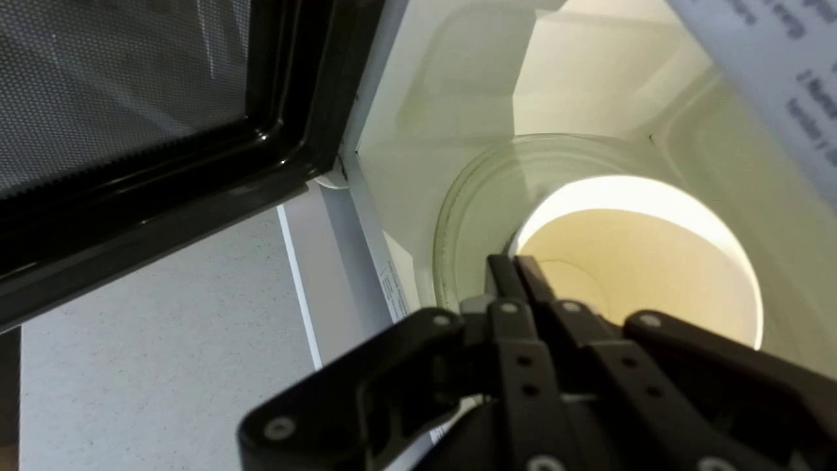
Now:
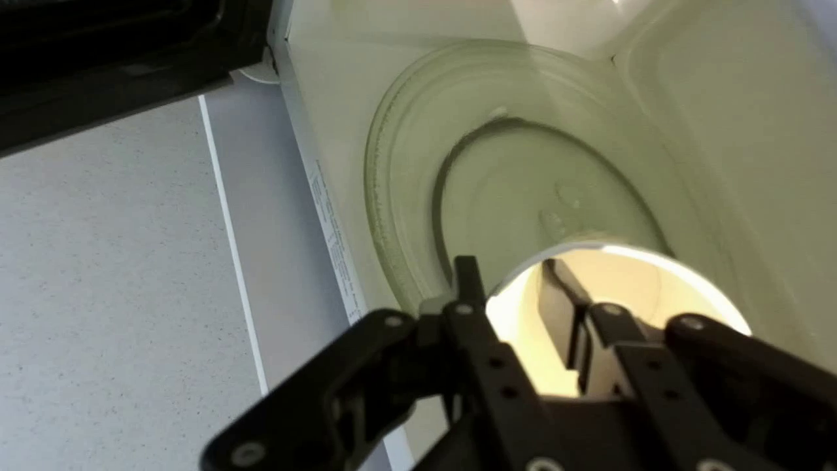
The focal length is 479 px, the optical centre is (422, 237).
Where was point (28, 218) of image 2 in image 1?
[100, 296]
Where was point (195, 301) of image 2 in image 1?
[250, 372]
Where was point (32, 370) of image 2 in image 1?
[101, 445]
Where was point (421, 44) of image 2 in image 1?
[474, 144]
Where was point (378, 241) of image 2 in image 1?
hidden
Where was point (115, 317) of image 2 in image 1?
[177, 390]
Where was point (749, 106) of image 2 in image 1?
[793, 180]
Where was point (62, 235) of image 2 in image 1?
[130, 311]
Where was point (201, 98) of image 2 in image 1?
[280, 204]
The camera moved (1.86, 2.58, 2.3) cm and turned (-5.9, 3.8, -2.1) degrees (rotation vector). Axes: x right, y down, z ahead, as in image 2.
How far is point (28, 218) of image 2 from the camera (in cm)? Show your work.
In image 1: (100, 296)
Lens distortion: small
Corrected for the turn = (100, 296) rotated by (5.9, -3.8, 2.1) degrees = (53, 235)
Disparity in x = 53 − 28 = 25 px
Pixels from centre = 53 − 422 = -369 px
Depth = (focal length × move right − pixels from centre × move ahead) / disparity = (479 × 1.86 − (-369) × 2.3) / 25 = (890.94 − (-848.7)) / 25 = 1739.64 / 25 = 69.6 cm
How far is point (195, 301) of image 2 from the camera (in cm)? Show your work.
In image 1: (250, 372)
Lens distortion: small
Corrected for the turn = (250, 372) rotated by (5.9, -3.8, 2.1) degrees = (214, 316)
Disparity in x = 214 − 195 = 19 px
Pixels from centre = 214 − 422 = -208 px
Depth = (focal length × move right − pixels from centre × move ahead) / disparity = (479 × 1.86 − (-208) × 2.3) / 19 = (890.94 − (-478.4)) / 19 = 1369.34 / 19 = 72.1 cm
